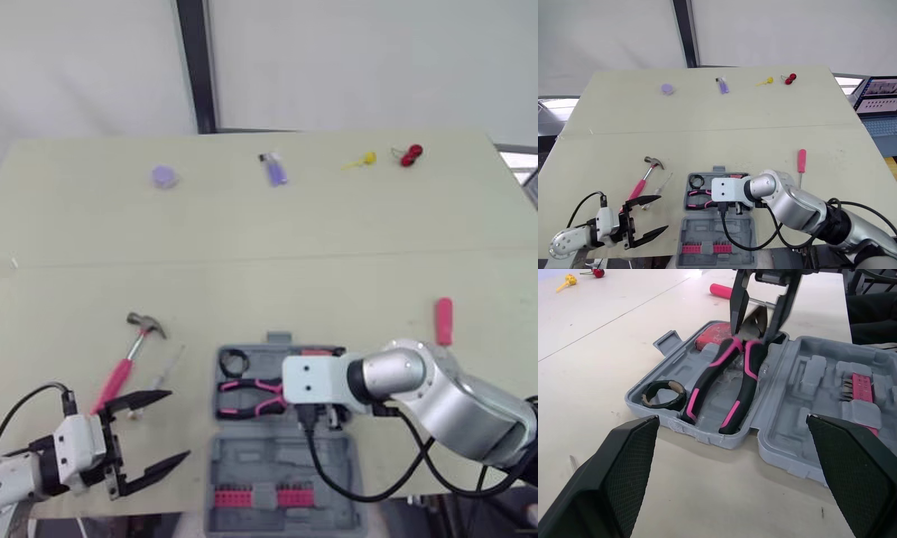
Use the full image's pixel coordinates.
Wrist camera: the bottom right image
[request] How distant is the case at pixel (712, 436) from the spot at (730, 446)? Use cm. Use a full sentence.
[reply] As the crow flies, the spot at (730, 446) to the case at pixel (712, 436) is 1.7 cm.
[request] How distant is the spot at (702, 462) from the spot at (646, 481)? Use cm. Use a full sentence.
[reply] As the crow flies, the spot at (646, 481) to the spot at (702, 462) is 9.7 cm.
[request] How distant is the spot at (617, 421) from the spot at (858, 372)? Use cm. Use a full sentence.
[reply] As the crow flies, the spot at (858, 372) to the spot at (617, 421) is 25.7 cm.
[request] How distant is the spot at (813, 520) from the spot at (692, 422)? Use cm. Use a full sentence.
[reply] As the crow flies, the spot at (692, 422) to the spot at (813, 520) is 11.4 cm.
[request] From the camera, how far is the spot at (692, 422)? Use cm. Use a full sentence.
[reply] Looking through the camera, the spot at (692, 422) is about 18.9 cm away.
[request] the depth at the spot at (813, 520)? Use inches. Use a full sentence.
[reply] From the lens, the spot at (813, 520) is about 5.6 in away.
